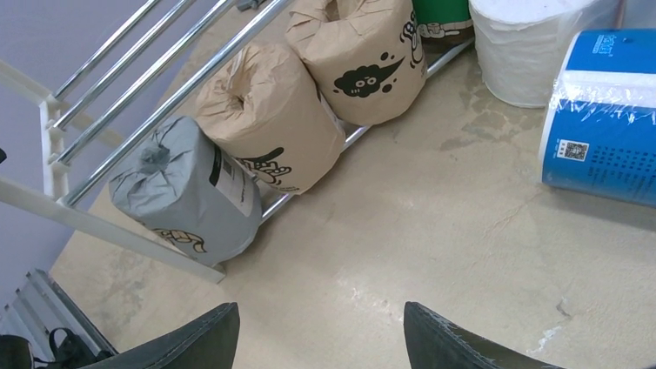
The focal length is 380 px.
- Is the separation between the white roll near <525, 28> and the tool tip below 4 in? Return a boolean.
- false
